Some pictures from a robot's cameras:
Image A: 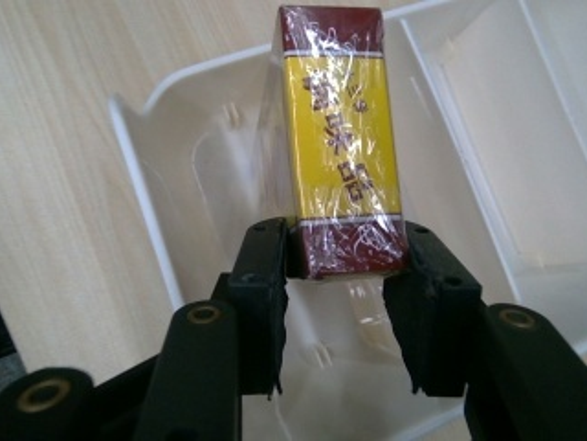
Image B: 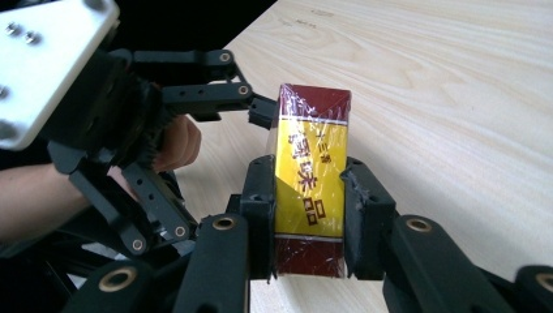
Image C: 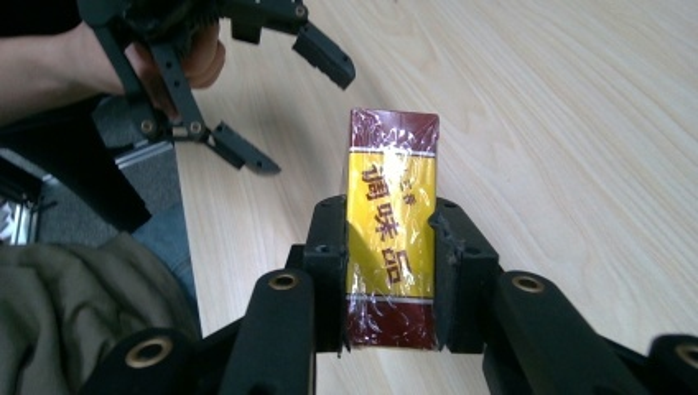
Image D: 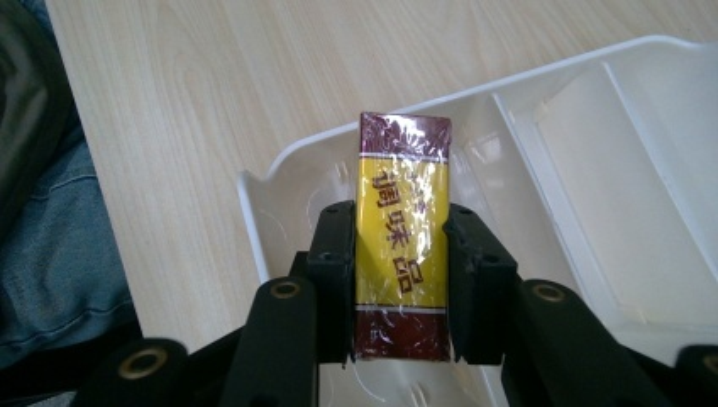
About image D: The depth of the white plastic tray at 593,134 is 7.5in.
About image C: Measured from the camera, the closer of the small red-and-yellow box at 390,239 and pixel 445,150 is the small red-and-yellow box at 390,239.
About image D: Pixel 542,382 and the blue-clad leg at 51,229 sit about 14.2in from each other.
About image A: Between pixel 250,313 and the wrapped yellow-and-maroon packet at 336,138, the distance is 1.6in.
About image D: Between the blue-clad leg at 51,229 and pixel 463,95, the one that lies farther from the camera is the blue-clad leg at 51,229.
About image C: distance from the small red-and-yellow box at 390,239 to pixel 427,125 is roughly 1.3in
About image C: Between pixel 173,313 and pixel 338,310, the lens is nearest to pixel 338,310.
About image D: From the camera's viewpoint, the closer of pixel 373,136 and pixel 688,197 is pixel 373,136.
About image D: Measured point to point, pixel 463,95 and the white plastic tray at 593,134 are 3.0in apart.
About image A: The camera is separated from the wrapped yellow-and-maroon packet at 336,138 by 3.3in.
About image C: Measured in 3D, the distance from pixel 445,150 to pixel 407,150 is 7.5in.
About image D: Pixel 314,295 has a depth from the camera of 2.7in.
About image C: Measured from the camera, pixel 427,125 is 4.0in away.
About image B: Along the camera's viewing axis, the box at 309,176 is 3.6in out.
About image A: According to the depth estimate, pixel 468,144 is 8.8in from the camera.
